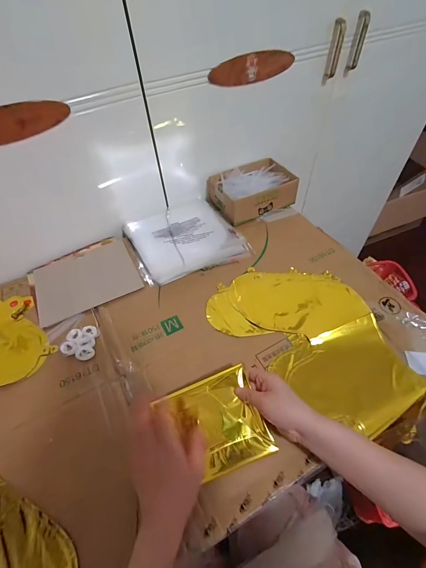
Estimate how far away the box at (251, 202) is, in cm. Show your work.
Edge pixels: (212, 205), (295, 176)
Physical size ≈ 21.9 cm
Apparent size = √((295 - 212)² + (205 - 176)²) = 88 px
Focal length ≈ 280 px
Depth = focal length × physical size / apparent size = 280 × 21.9 / 88 = 69.7 cm
